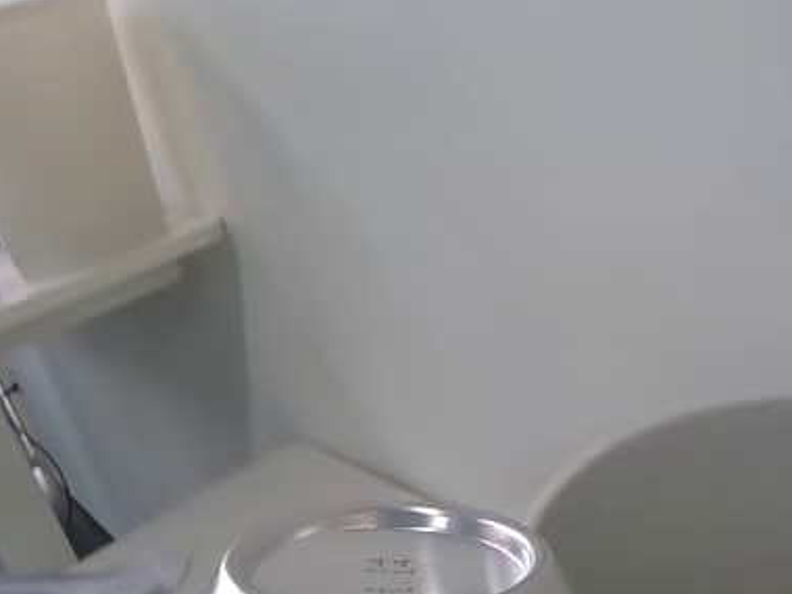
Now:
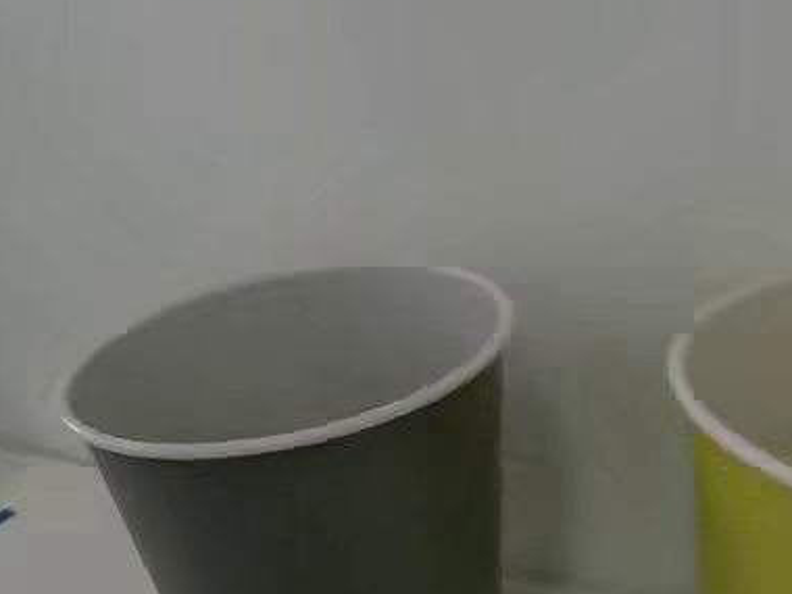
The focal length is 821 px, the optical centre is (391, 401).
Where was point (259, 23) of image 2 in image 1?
[778, 87]
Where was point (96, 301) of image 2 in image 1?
[501, 376]
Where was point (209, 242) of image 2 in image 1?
[656, 339]
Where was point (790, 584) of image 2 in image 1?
out of view
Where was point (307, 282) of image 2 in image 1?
out of view
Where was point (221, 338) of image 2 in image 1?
[697, 500]
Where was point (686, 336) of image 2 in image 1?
out of view
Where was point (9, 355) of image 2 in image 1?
[397, 410]
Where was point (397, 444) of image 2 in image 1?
out of view
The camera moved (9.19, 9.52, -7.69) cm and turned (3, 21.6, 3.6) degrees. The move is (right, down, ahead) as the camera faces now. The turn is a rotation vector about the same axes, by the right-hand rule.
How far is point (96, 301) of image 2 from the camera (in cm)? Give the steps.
In image 1: (501, 376)
Lens distortion: small
Without the rotation = (501, 376) rotated by (-3, -21.6, -3.6) degrees = (186, 422)
Parallax in y = 422 - 301 = 121 px
Pixels from centre = 422 - 401 = 21 px
Depth = (focal length * move down - pixels from centre * move ahead) / parallax = (821 * 9.52 - 21 * (-7.69)) / 121 = (7815.92 - (-161.49)) / 121 = 7977.41 / 121 = 65.9 cm
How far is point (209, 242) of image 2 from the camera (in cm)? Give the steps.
In image 1: (656, 339)
Lens distortion: small
Without the rotation = (656, 339) rotated by (-3, -21.6, -3.6) degrees = (335, 378)
Parallax in y = 378 - 242 = 136 px
Pixels from centre = 378 - 401 = -23 px
Depth = (focal length * move down - pixels from centre * move ahead) / parallax = (821 * 9.52 - (-23) * (-7.69)) / 136 = (7815.92 - 176.87) / 136 = 7639.05 / 136 = 56.2 cm
